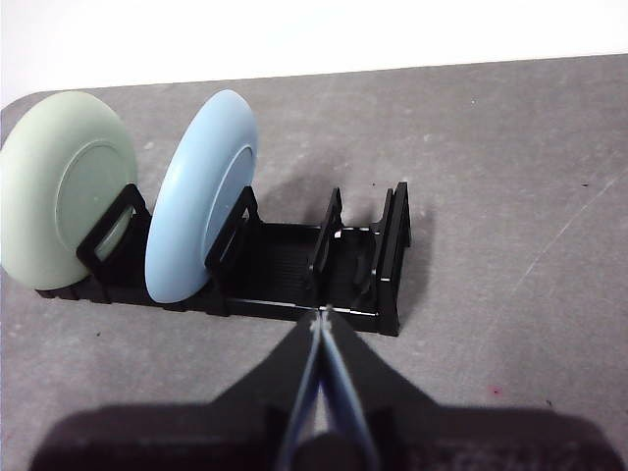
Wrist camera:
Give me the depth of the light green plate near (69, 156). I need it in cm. 39.3 cm
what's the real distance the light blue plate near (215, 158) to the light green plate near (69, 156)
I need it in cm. 15.6 cm
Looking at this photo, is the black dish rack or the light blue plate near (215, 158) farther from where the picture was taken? the black dish rack
